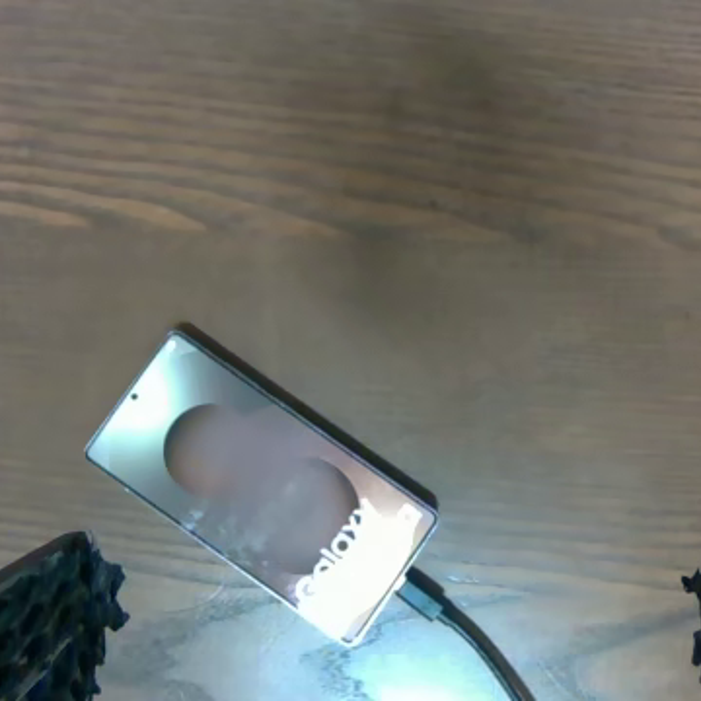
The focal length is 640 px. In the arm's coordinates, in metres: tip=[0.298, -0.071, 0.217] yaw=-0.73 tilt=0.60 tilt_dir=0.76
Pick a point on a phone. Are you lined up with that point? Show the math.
Phone: pixel (263, 479)
Spot straight below the gripper: (391, 482)
Offset right in the image ≈ -0.062 m
Offset up in the image ≈ 0.001 m
Image right, in the arm's axes = (cos(yaw), sin(yaw)) = (cos(-0.73), sin(-0.73)) = (0.745, -0.667)
Image up, in the arm's axes = (-sin(yaw), cos(yaw)) = (0.667, 0.745)
Move = offset right · image right + offset up · image up = -0.062 · (0.745, -0.667) + 0.001 · (0.667, 0.745) = (-0.046, 0.042) m
New position = tip + move = (0.298, -0.071) + (-0.046, 0.042) = (0.252, -0.029) m
Distance to move = √((-0.046)² + 0.042²) = 0.062 m
Lined up (within 0.02 m)? 0.062 ≥ 0.02, so no
